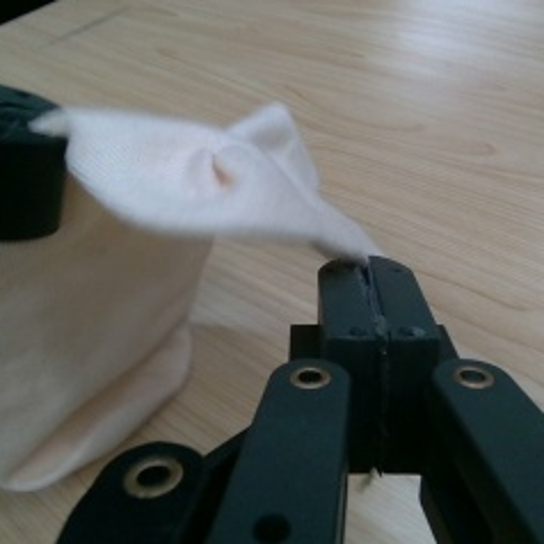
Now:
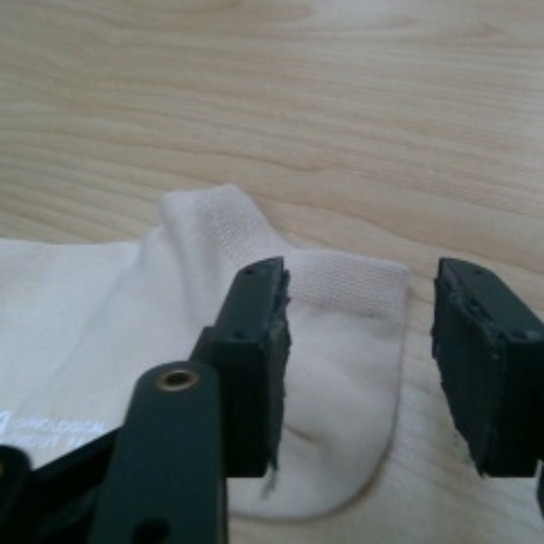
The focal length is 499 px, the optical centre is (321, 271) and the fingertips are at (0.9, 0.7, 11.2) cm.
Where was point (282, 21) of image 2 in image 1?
[467, 154]
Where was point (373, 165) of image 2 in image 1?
out of view
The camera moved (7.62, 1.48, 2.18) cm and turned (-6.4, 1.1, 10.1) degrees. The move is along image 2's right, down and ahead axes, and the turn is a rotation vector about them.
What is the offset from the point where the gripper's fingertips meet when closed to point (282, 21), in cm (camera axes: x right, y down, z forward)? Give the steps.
Same point in image 1: (467, 154)
Lens distortion: small
With the camera's turn undone = (467, 154) rotated by (6.4, -1.1, -10.1) degrees = (433, 70)
Shift in x = 433 - 282 = 151 px
Pixels from centre = 433 - 321 = 112 px
Depth = (focal length * move right - pixels from centre * move ahead) / shift = (499 * 7.62 - 112 * 2.18) / 151 = (3802.38 - 244.16) / 151 = 3558.22 / 151 = 23.6 cm
Right of the camera = (x - centre x) * depth / focal length = (282 - 321) * 23.6 / 499 = -1.8 cm
Down from the camera = (y - centre y) * depth / focal length = (21 - 271) * 23.6 / 499 = -11.8 cm
Offset = (right, down, depth) - fingertips = (-1.8, -11.8, 23.6) - (0.9, 0.7, 11.2) = (-2.7, -12.5, 12.4) cm
Would closing now pinch that exact spot? no
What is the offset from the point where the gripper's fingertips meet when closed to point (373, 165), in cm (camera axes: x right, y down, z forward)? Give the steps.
Same point in image 1: out of view, so can't triangulate
Depth: about 17.1 cm
Right of the camera = (x - centre x) * depth / focal length = (373 - 321) * 17.1 / 499 = 1.8 cm
Down from the camera = (y - centre y) * depth / focal length = (165 - 271) * 17.1 / 499 = -3.6 cm
Offset = (right, down, depth) - fingertips = (1.8, -3.6, 17.1) - (0.9, 0.7, 11.2) = (0.9, -4.3, 5.9) cm
Would closing now pinch that exact spot? no
